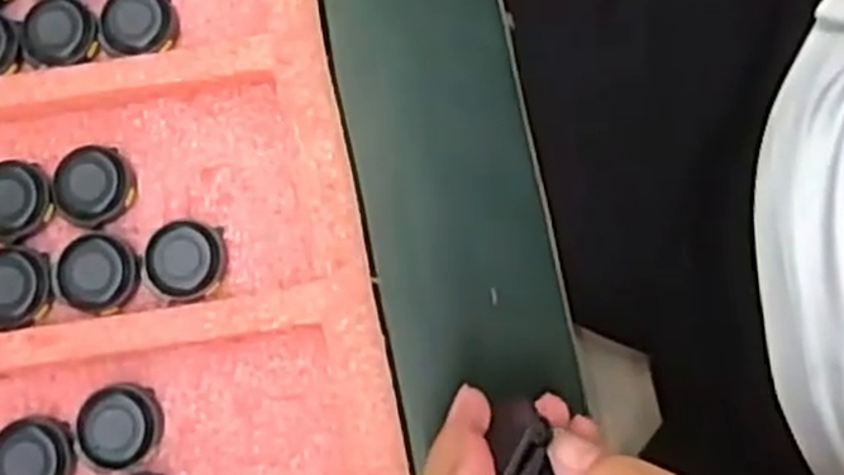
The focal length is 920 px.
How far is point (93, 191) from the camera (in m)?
0.34
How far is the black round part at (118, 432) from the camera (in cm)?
33.0
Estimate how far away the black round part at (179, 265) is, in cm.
34.2
